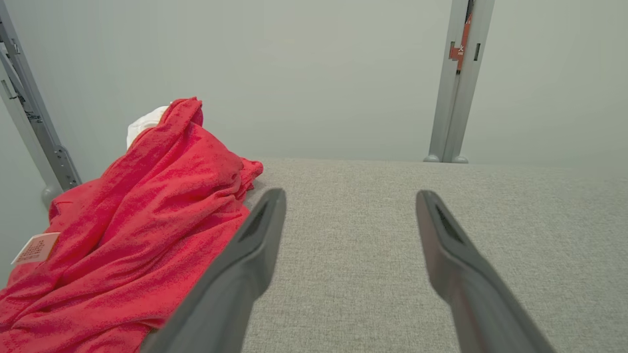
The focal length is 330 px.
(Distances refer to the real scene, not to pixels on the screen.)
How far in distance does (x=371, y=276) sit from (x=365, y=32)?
0.543 metres

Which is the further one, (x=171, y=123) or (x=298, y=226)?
(x=298, y=226)

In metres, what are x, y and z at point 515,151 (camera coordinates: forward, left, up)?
(0.742, -0.486, 0.061)

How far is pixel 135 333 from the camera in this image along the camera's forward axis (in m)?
0.233

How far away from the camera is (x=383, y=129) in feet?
2.491

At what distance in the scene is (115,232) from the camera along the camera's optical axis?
0.910 ft

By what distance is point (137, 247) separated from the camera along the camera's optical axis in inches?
9.81

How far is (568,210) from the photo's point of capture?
34.7 cm

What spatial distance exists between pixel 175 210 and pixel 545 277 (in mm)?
323

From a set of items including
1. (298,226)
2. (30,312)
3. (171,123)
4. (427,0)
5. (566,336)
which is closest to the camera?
(566,336)

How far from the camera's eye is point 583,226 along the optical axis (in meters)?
0.320

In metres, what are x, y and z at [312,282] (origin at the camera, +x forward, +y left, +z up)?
(0.280, 0.001, -0.092)

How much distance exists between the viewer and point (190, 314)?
62 millimetres

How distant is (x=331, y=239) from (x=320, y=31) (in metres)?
0.505

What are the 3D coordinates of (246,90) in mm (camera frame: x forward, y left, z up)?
(757, 154, 198)

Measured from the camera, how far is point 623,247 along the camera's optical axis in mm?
291

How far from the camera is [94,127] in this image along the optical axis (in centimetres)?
86.0

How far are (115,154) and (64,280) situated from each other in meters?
0.723

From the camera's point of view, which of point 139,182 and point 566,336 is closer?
point 566,336

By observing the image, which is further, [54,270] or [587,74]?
[587,74]

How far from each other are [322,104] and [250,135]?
0.658ft

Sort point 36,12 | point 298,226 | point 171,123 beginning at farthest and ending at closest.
point 36,12
point 298,226
point 171,123

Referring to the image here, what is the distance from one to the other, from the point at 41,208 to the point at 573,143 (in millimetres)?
1168
